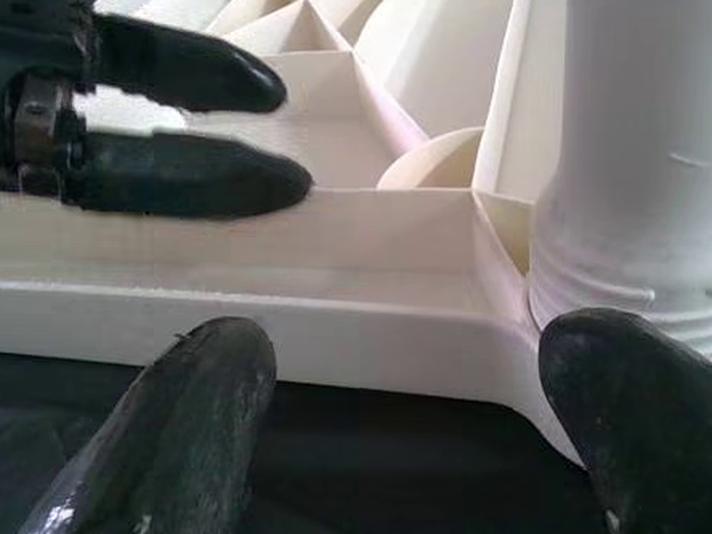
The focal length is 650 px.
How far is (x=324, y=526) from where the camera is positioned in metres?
0.16

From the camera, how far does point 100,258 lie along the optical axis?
0.833 feet

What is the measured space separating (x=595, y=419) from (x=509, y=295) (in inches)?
3.59

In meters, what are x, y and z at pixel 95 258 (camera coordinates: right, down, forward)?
(-0.102, -0.003, 0.254)

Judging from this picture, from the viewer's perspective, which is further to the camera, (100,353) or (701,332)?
(100,353)

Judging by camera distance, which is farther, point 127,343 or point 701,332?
point 127,343

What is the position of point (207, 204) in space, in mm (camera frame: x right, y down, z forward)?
(-45, -19, 198)

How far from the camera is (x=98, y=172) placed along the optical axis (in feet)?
0.62

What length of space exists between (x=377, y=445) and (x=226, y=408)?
106 millimetres

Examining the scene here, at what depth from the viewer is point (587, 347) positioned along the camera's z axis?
0.288 ft

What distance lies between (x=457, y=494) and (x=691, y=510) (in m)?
0.11

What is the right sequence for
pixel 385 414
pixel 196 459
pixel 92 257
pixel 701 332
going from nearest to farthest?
pixel 196 459 → pixel 701 332 → pixel 385 414 → pixel 92 257

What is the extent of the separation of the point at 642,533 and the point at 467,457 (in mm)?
103

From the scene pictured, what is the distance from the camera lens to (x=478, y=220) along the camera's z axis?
0.619ft

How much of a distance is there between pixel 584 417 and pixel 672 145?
5.1 cm

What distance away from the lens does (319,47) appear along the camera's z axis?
34.2cm

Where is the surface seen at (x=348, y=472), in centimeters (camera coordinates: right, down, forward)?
(-0.2, 5.4, 17.2)

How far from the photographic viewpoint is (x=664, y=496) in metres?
0.07

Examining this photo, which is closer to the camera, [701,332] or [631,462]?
[631,462]

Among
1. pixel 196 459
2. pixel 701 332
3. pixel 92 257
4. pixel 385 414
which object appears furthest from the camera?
pixel 92 257

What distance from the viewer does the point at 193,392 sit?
75 millimetres

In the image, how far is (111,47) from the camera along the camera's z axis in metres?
0.22

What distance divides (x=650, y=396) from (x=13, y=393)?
0.21 meters
